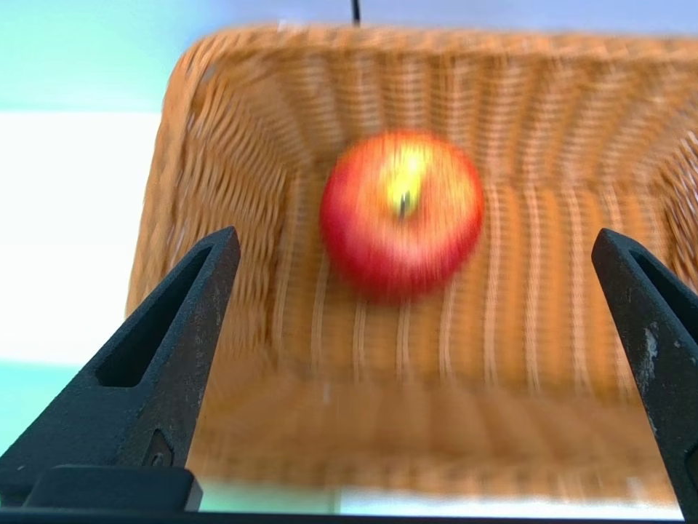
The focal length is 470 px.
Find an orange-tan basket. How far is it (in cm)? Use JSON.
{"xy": [656, 139], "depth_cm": 25.0}
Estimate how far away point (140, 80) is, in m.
0.276
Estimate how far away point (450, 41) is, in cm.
21.8
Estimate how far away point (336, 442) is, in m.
0.193
